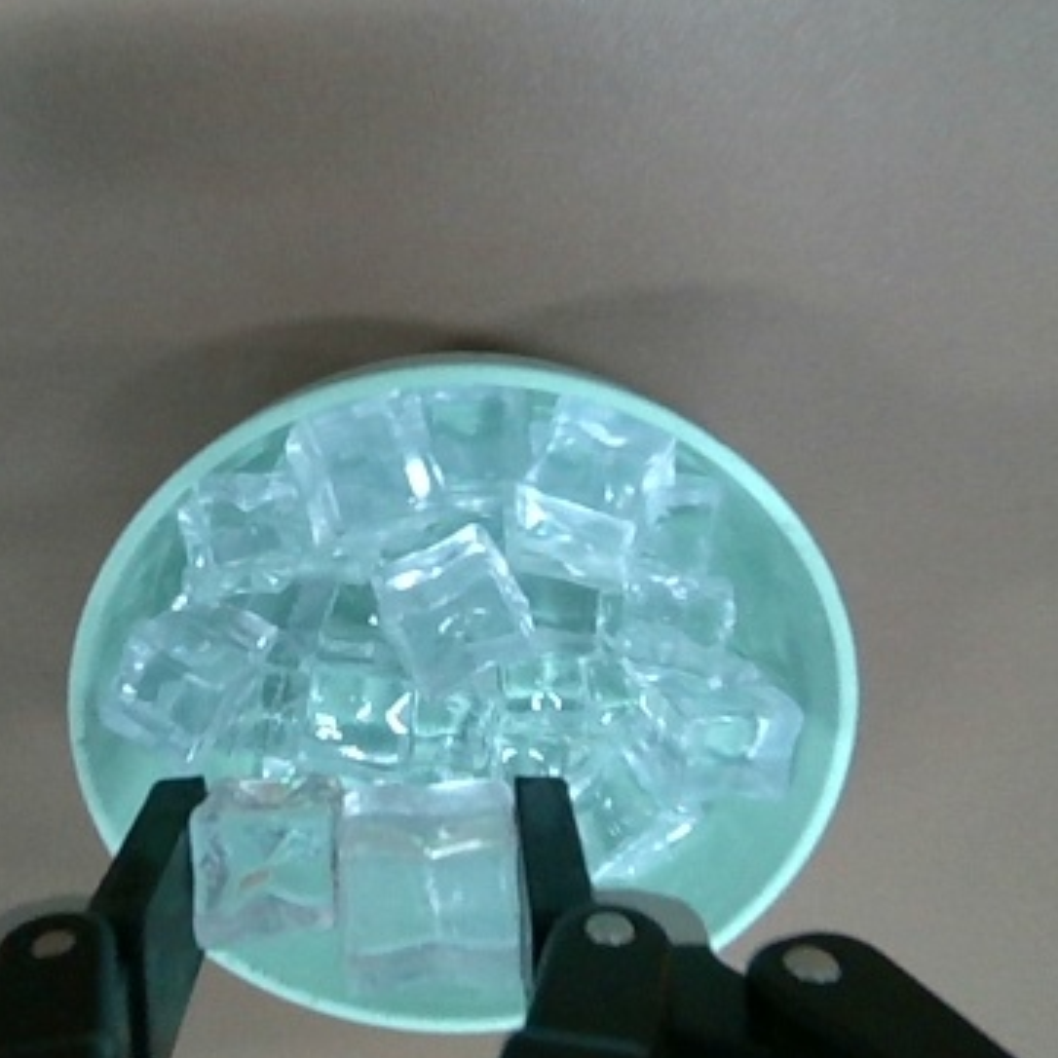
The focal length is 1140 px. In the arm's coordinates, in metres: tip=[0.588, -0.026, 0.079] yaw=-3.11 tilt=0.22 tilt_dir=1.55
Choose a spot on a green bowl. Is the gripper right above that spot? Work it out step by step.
Green bowl: at (811, 682)
Going straight down, the gripper lands at: (359, 834)
Gap right in the image ~ 0.075 m
Gap up in the image ~ 0.004 m
Image right, in the arm's axes = (cos(yaw), sin(yaw)) = (cos(-3.11), sin(-3.11)) = (-1.000, -0.032)
Image up, in the arm's axes = (-sin(yaw), cos(yaw)) = (0.032, -1.000)
Move = gap right * image right + gap up * image up = 0.075 * (-1.000, -0.032) + 0.004 * (0.032, -1.000) = (-0.075, -0.006) m
Goal = tip + move = (0.588, -0.026) + (-0.075, -0.006) = (0.513, -0.032) m
Distance to move = sqrt((-0.075)**2 + (-0.006)**2) = 0.075 m
Lined up (within 0.02 m)? 0.075 >= 0.02, so no
